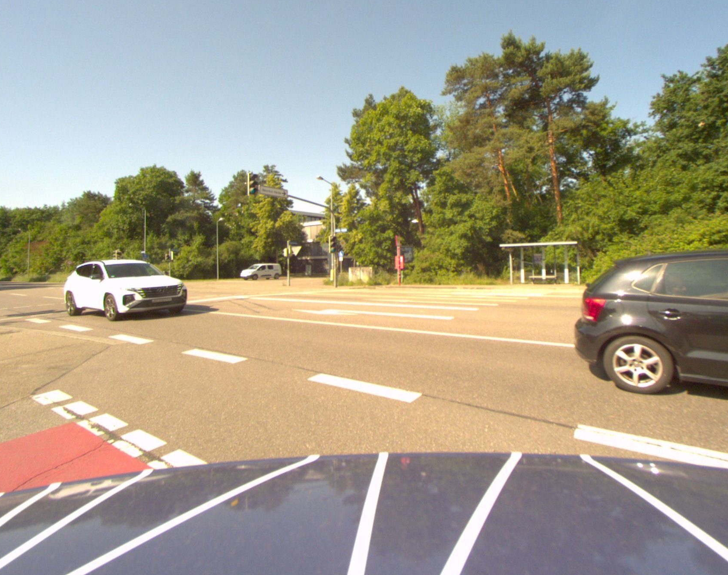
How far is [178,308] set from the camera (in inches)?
446

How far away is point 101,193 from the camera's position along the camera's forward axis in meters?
64.2

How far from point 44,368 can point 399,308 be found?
7937 mm

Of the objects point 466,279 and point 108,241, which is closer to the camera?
point 466,279

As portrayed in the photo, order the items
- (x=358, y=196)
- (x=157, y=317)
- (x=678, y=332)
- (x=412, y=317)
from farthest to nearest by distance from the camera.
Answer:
(x=358, y=196)
(x=157, y=317)
(x=412, y=317)
(x=678, y=332)

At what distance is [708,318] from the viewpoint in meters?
3.64

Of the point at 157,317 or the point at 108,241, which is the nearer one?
the point at 157,317

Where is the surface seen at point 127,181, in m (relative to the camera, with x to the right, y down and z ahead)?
(-32.13, -14.63, 54.51)

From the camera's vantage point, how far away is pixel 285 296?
18.0m

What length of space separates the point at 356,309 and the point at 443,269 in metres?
15.9

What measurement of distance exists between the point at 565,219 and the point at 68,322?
97.3ft

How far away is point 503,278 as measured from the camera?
26502 millimetres

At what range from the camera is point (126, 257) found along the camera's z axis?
51096 millimetres

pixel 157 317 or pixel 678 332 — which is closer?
pixel 678 332

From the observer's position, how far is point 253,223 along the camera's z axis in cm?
4937

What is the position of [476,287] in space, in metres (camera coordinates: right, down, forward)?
(5.95, -0.02, 20.52)

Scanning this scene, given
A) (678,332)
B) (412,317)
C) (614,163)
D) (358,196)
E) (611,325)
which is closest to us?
(678,332)

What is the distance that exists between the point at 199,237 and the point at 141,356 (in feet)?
151

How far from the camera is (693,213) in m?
19.3

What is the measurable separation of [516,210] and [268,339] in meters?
24.9

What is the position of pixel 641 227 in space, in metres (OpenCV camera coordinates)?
(15.53, -3.38, 20.97)

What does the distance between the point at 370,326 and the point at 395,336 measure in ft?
4.39

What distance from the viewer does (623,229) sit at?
22.1 metres
